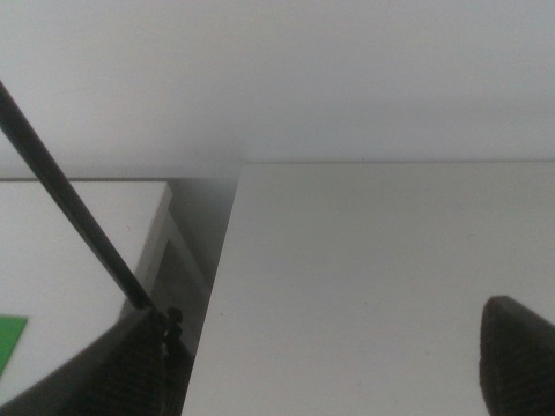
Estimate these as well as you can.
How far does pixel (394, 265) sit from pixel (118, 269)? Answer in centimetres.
28.6

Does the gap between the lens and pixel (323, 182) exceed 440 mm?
yes

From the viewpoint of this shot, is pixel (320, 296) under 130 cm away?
yes

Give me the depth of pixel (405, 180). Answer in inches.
24.9

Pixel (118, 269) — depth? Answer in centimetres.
54.2

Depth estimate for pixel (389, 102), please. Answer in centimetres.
59.1

